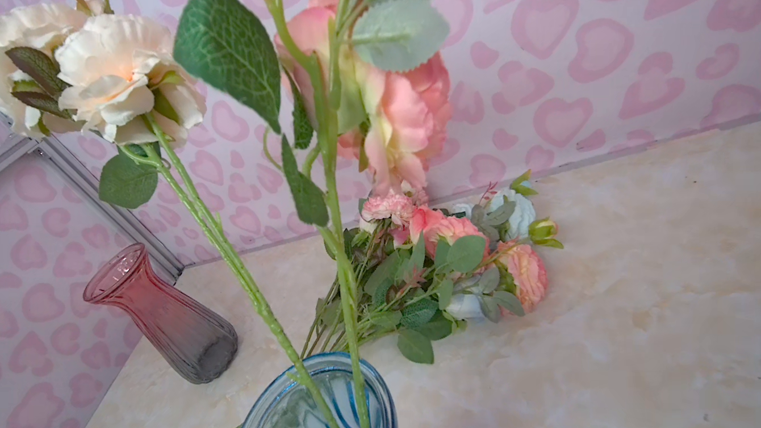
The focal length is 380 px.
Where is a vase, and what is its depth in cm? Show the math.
Pixel: (196, 341)
Opposite edges: (104, 264), (228, 365)
Span in pixels = √((228 - 104)² + (365 - 264)²) = 160 px
Actual span ≈ 22.9 cm
Depth = focal length × actual span / span in pixels = 380 × 22.9 / 160 = 54.4 cm
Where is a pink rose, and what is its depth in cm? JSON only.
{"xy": [518, 256], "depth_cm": 40.6}
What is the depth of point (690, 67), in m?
0.463
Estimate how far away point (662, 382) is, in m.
0.328
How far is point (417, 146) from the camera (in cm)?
13.3
